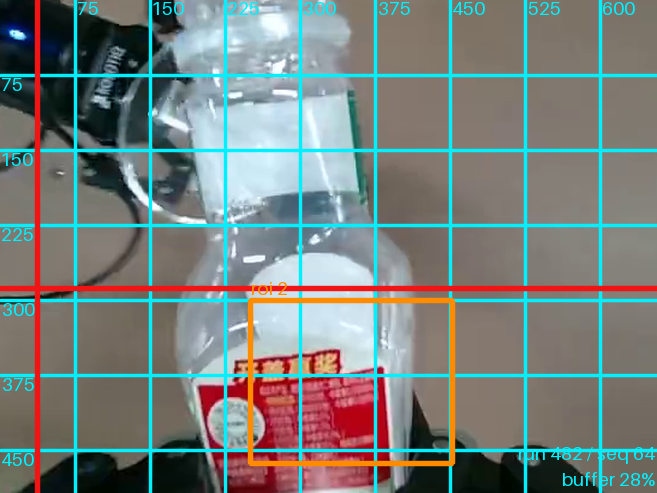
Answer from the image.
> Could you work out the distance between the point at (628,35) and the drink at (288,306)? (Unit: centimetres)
66.5 centimeters
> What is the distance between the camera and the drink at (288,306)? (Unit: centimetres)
10.1 centimeters
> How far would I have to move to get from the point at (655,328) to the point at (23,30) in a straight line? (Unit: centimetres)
68.4 centimeters
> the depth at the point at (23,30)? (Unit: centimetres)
27.6 centimeters
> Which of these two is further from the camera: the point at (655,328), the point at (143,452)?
the point at (143,452)
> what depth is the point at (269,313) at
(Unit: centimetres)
10.1 centimeters
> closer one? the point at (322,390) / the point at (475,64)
the point at (322,390)
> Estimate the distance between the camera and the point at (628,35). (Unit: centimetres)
56.1 centimeters
